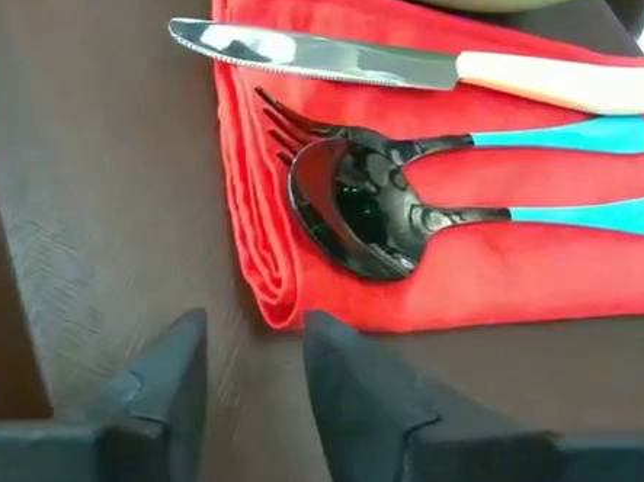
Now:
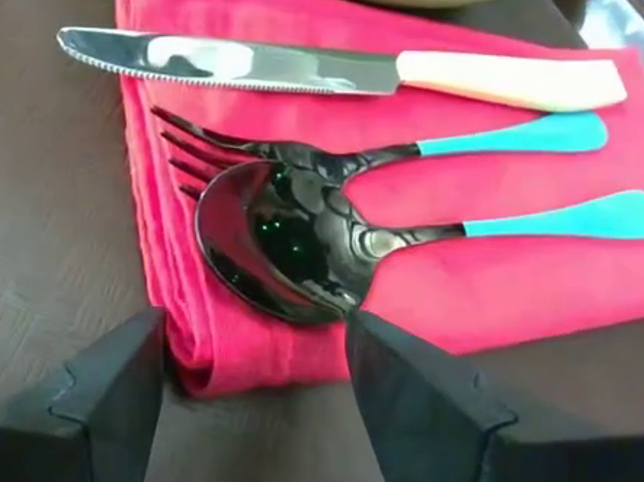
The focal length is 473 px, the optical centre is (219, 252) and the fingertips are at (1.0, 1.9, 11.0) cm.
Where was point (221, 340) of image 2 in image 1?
[302, 282]
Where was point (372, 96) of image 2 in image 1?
[433, 91]
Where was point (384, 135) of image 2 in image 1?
[441, 126]
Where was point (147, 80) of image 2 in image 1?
[240, 67]
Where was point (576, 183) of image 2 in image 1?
[619, 182]
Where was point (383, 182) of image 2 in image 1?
[437, 167]
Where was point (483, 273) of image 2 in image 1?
[524, 254]
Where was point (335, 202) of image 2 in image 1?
[398, 179]
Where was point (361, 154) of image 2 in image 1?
[417, 142]
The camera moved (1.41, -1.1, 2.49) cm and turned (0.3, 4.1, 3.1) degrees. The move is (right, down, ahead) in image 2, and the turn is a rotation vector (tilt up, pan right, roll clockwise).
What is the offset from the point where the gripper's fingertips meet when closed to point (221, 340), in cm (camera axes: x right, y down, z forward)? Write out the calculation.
Match in image 1: (302, 282)
Lens distortion: small
Corrected for the turn = (302, 282) rotated by (-0.3, -4.1, -3.1) degrees = (269, 281)
Parallax in y = 281 - 340 = -59 px
Pixels from centre = 281 - 252 = 29 px
Depth = (focal length * move down - pixels from centre * move ahead) / parallax = (473 * (-1.1) - 29 * 2.49) / (-59) = (-520.3 - 72.21) / (-59) = -592.51 / (-59) = 10.0 cm
Right of the camera = (x - centre x) * depth / focal length = (221 - 219) * 10.0 / 473 = 0.0 cm
Down from the camera = (y - centre y) * depth / focal length = (340 - 252) * 10.0 / 473 = 1.9 cm
Offset = (right, down, depth) - fingertips = (0.0, 1.9, 10.0) - (1.0, 1.9, 11.0) = (-1.0, 0.0, -1.0) cm
Between the fingers? yes
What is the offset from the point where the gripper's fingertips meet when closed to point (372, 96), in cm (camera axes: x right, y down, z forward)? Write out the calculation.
Match in image 1: (433, 91)
Lens distortion: small, but the shift is too small to rely on once the turn is undone
Depth: about 15.0 cm
Right of the camera = (x - centre x) * depth / focal length = (372 - 219) * 15.0 / 473 = 4.9 cm
Down from the camera = (y - centre y) * depth / focal length = (96 - 252) * 15.0 / 473 = -4.9 cm
Offset = (right, down, depth) - fingertips = (4.9, -4.9, 15.0) - (1.0, 1.9, 11.0) = (3.9, -6.8, 4.0) cm
Between the fingers? no
